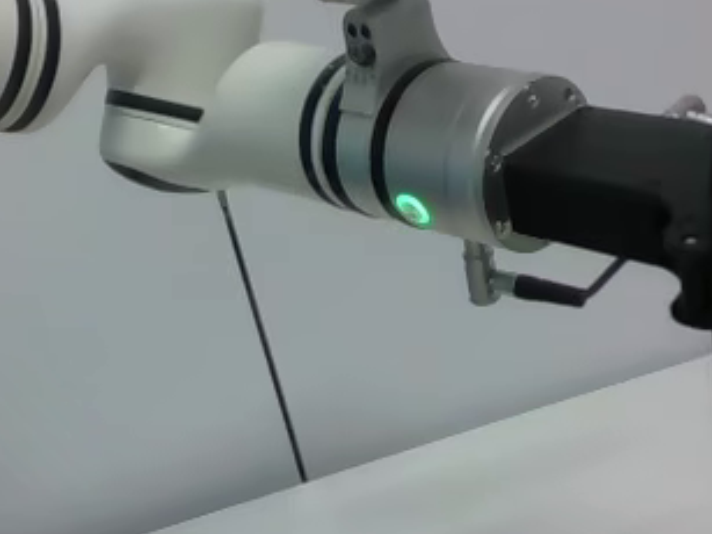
Can you tell if the surface at (337, 293) is closer to the camera than the surface at (548, 486)? Reply YES or NO.
NO
Camera-to-surface at (562, 500) range? (in centimetres)
70.4
What is the distance between the camera and the surface at (622, 421)? (in centimetres)
80.8
What's the camera depth reading for the surface at (388, 52)? (in centimetres)
48.3
Please tell me whether the surface at (418, 205) or the surface at (24, 168) is farther from the camera.
surface at (24, 168)
How much is the distance from the surface at (418, 205) to the surface at (337, 293)? (in centimetres)
37.4
